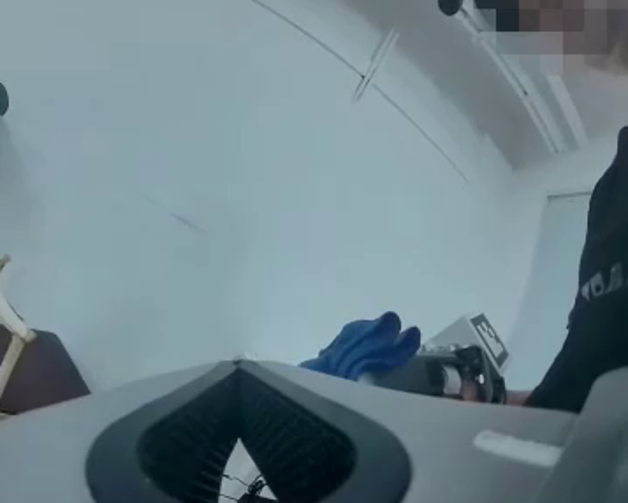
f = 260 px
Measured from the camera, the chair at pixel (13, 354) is 30.3 cm away.
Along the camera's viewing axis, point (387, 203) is 132.3 cm out.
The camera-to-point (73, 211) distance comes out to 69.8 cm.
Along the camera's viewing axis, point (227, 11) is 91.3 cm out.
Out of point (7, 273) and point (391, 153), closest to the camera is point (7, 273).
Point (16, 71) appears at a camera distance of 50.2 cm.
